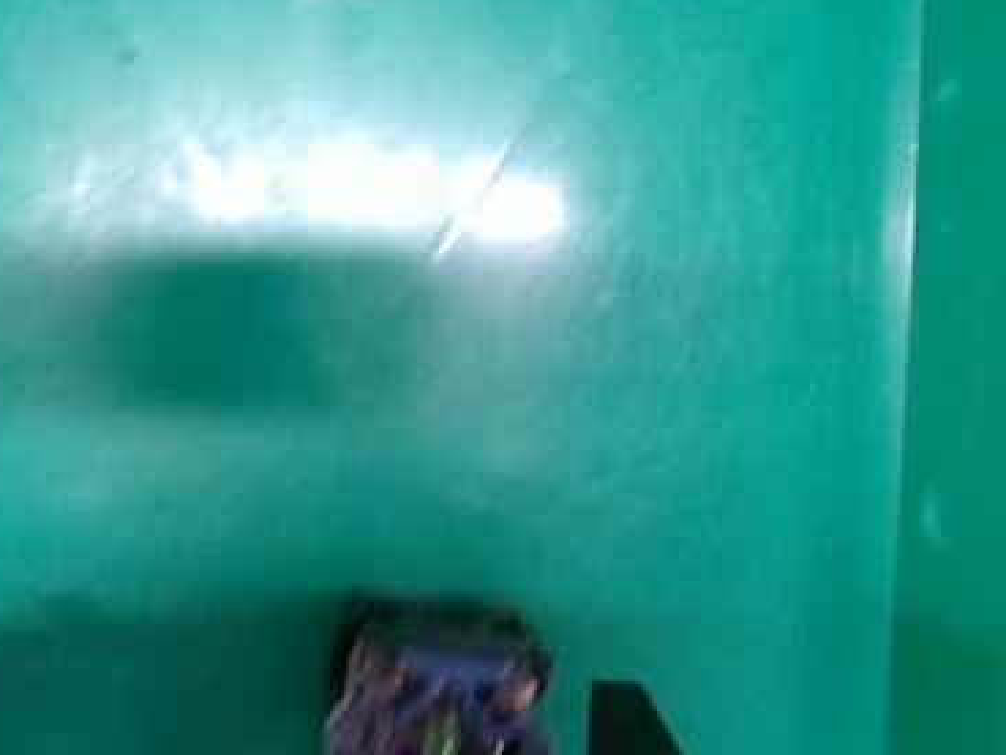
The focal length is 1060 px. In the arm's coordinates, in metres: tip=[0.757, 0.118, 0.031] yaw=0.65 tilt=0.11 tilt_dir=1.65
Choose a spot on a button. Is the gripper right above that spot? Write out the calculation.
Button: pixel (434, 750)
Going straight down, the gripper lands at: (288, 640)
Offset right in the picture ≈ 0.024 m
Offset up in the picture ≈ -0.010 m
Picture right, in the arm's axes = (cos(yaw), sin(yaw)) = (cos(0.65), sin(0.65)) = (0.796, 0.605)
Picture up, in the arm's axes = (-sin(yaw), cos(yaw)) = (-0.605, 0.796)
Move = offset right × picture right + offset up × picture up = 0.024 × (0.796, 0.605) + (-0.010) × (-0.605, 0.796) = (0.025, 0.007) m
Target = tip + move = (0.757, 0.118) + (0.025, 0.007) = (0.782, 0.125) m
Distance to move = √(0.025² + 0.007²) = 0.026 m
Lined up (within 0.02 m)? 0.026 ≥ 0.02, so no
